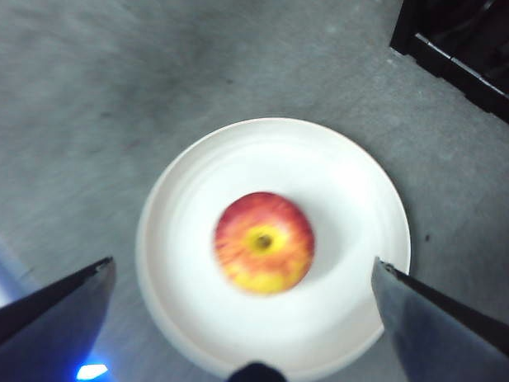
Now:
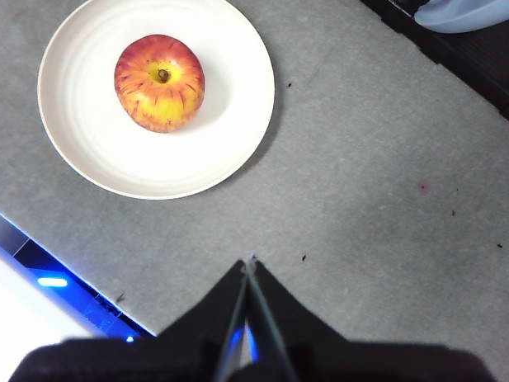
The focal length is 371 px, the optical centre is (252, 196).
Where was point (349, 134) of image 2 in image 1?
out of view
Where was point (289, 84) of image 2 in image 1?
[428, 237]
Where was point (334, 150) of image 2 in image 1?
hidden
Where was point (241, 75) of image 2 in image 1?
[361, 226]
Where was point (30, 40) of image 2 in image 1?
[140, 173]
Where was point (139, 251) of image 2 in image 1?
out of view
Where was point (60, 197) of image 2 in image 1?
[144, 352]
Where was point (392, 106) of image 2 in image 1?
out of view
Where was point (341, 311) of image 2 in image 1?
out of view
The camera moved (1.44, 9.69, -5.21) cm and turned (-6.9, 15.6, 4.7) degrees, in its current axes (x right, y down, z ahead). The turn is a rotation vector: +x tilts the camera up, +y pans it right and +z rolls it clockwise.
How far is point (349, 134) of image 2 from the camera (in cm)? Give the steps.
Same point in image 1: out of view, so can't triangulate
Depth ≈ 35.3 cm
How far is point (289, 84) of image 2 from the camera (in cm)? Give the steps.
Same point in image 1: (428, 237)
Lens distortion: small
Without the rotation = (428, 237) rotated by (6.9, -15.6, -4.7) degrees = (316, 181)
Disparity in y = 181 - 84 = 97 px
Pixels from centre = 181 - 196 = -15 px
Depth = (focal length × move down - pixels from centre × move ahead) / disparity = (371 × 9.69 - (-15) × (-5.21)) / 97 = (3594.99 - 78.15) / 97 = 3516.84 / 97 = 36.3 cm
